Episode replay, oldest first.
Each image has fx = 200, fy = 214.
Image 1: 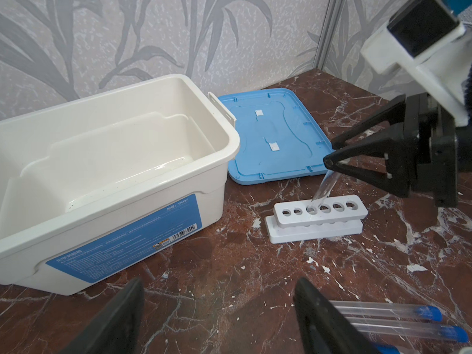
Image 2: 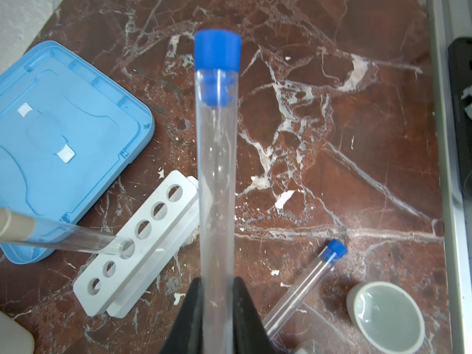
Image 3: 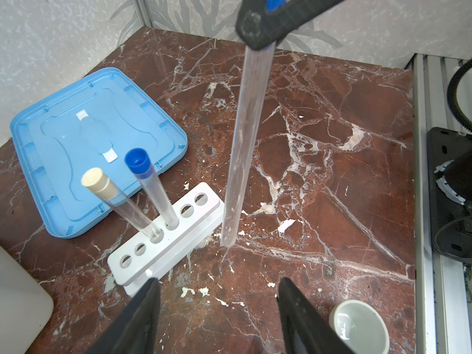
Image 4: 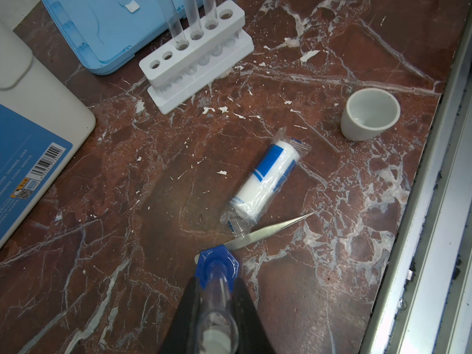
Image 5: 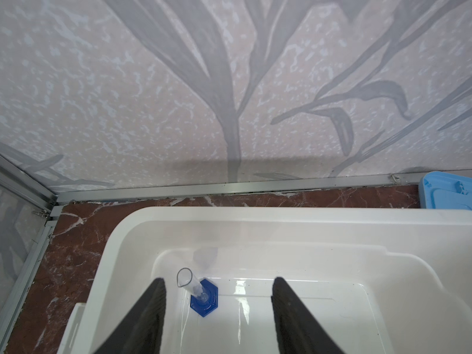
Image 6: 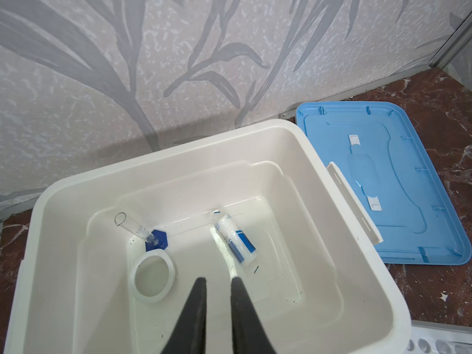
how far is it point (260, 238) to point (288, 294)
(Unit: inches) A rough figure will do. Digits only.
4
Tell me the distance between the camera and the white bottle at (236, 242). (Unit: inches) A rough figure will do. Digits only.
13
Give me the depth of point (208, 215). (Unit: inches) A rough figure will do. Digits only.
15
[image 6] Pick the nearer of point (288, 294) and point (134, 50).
point (134, 50)
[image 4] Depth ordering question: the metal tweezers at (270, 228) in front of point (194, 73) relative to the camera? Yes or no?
Yes
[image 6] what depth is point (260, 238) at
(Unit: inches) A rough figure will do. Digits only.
14
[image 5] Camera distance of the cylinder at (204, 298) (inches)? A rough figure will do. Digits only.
11
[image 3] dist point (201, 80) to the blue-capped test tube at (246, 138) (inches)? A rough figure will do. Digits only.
15
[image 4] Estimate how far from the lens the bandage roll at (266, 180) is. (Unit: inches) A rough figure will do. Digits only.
8
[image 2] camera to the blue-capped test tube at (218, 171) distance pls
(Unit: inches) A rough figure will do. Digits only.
3
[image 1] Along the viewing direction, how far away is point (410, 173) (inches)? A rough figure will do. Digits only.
7
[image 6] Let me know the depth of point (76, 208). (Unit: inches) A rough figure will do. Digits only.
9
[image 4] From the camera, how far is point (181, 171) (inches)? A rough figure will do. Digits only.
10
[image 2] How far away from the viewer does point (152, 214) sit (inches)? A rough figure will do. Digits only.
7
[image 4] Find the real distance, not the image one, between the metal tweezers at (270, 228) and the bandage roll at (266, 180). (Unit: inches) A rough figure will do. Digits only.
2
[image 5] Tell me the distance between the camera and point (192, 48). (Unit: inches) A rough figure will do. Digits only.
8
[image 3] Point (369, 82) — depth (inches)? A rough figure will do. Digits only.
17
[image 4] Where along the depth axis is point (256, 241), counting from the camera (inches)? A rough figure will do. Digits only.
8
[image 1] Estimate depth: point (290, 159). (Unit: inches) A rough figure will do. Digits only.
18
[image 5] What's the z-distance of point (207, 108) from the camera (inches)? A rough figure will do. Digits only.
11
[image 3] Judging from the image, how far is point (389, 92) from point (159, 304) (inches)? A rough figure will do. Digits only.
20
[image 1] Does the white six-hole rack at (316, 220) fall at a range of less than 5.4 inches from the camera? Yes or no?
No
